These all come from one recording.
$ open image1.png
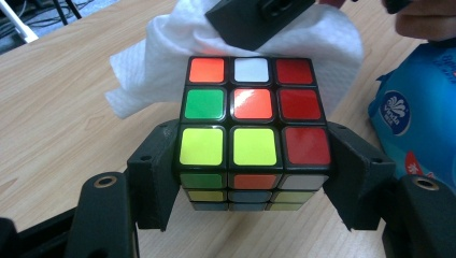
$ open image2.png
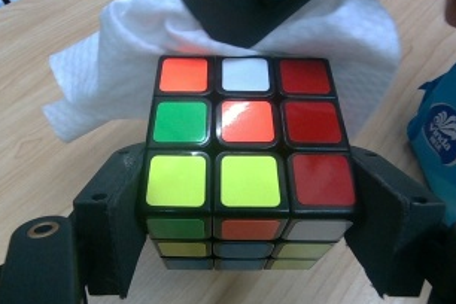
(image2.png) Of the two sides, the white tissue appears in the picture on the right.
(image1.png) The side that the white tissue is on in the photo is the right.
